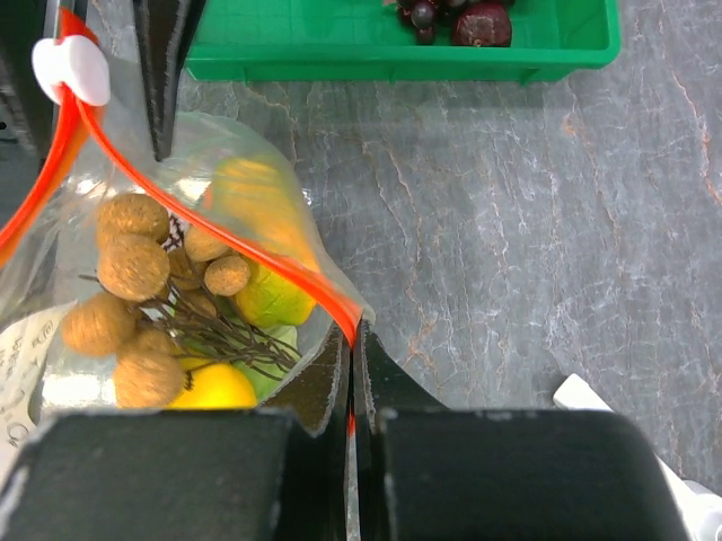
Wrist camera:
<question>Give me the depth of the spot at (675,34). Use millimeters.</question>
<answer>roughly 441 mm</answer>
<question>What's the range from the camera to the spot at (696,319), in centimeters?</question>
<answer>roughly 42.9 cm</answer>
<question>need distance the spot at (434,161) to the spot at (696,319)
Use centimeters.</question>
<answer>roughly 30.3 cm</answer>
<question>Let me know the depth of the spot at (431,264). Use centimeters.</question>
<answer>roughly 39.4 cm</answer>
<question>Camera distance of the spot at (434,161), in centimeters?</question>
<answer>roughly 39.9 cm</answer>
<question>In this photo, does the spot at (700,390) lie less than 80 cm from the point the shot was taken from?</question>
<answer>yes</answer>
